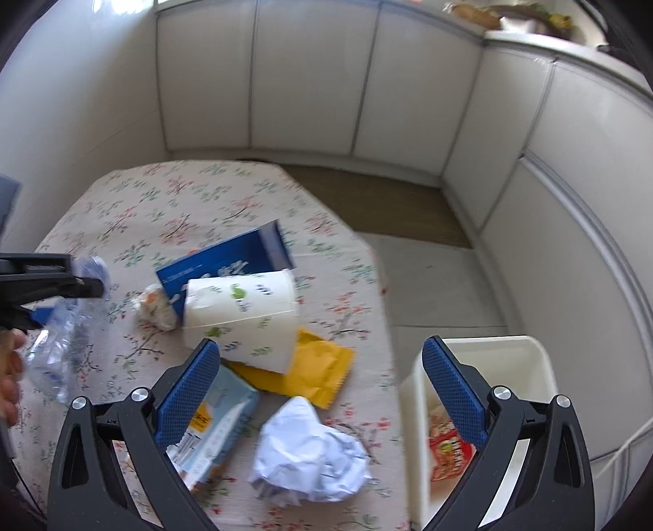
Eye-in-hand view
**Question:** How much farther away does the white bin located at x=482, y=348 sit than the paper cup located at x=244, y=316 (m)?
**Answer:** 0.082 metres

**Question:** Does the crumpled tissue located at x=156, y=307 fall at a range of less than 0.42 metres from the camera?
**Answer:** Yes

**Question:** depth from camera for the blue box located at x=227, y=257
[m]
**Answer:** 0.214 metres

**Question:** Am I right that the white paper ball located at x=310, y=451 is closer to the camera than the yellow wrapper located at x=313, y=369, or not?
**Answer:** Yes

**Question:** Tell me if the light blue packet located at x=219, y=413 is nearer to the camera than 0.24 metres.
**Answer:** Yes

**Question:** Compare the depth of the point at x=501, y=271 and the point at x=341, y=102. Which is farther?
**Answer:** The point at x=341, y=102

**Question:** Distance of the point at x=360, y=474 from the lens (m)?
**Answer:** 0.127 metres

**Question:** Is the point at x=137, y=296 out past 0.1 metres from the camera?
**Answer:** Yes

